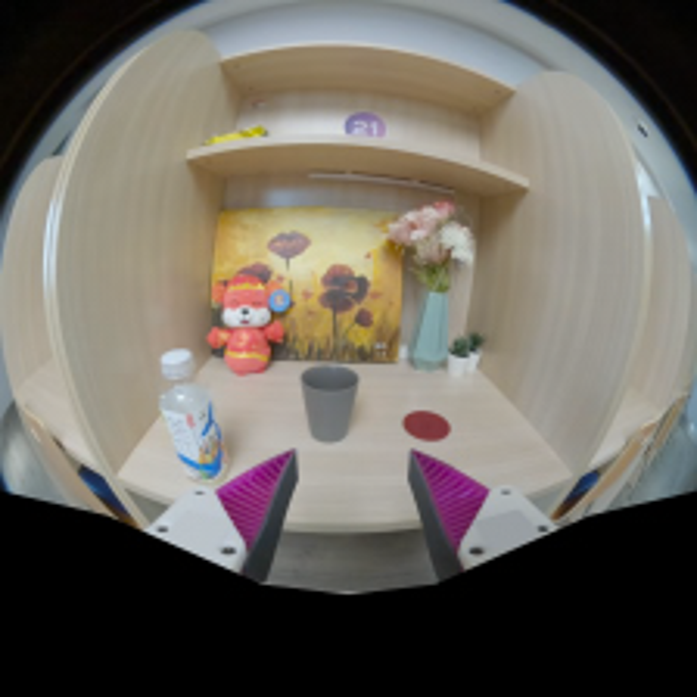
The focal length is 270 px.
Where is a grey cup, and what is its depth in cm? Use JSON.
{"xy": [328, 399], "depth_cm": 37.1}
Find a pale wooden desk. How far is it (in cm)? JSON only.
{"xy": [343, 468], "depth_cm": 36.7}
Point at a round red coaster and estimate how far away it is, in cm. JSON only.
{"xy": [427, 424], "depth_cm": 47.0}
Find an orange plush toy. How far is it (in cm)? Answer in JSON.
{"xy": [247, 322], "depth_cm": 56.4}
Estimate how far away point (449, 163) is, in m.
0.43
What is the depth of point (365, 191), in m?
0.65
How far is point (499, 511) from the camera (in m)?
0.08
